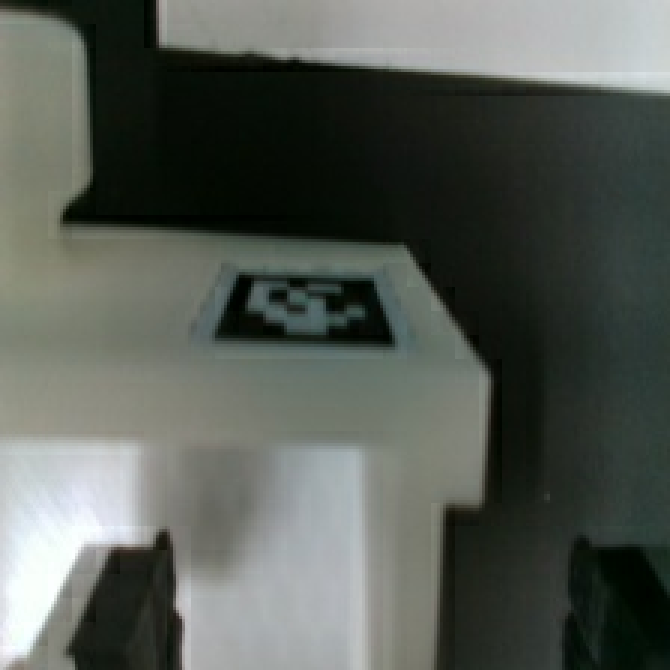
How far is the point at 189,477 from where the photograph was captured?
90 millimetres

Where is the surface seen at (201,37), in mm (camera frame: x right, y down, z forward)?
(-23, -28, 80)

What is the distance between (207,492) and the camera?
0.297ft

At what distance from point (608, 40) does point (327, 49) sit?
5.0 centimetres

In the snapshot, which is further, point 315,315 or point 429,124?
point 429,124

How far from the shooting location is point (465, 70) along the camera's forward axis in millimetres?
84

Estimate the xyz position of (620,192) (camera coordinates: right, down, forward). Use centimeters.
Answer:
(5.3, -1.4, 8.9)

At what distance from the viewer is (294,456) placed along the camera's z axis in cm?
9.1

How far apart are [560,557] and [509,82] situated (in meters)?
0.056

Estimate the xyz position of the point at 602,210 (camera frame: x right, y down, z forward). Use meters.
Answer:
(0.049, -0.013, 0.089)

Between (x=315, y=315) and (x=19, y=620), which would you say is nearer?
(x=315, y=315)

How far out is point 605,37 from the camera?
0.085 meters

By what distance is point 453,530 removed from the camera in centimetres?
9.6

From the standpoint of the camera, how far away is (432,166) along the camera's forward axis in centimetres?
8.6

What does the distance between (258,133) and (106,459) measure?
1.76 inches

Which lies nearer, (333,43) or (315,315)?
(315,315)

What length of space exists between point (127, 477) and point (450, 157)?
0.069 metres

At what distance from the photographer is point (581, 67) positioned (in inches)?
3.35

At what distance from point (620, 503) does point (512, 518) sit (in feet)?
0.075

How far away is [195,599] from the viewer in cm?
9.4

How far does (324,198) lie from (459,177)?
0.025 metres
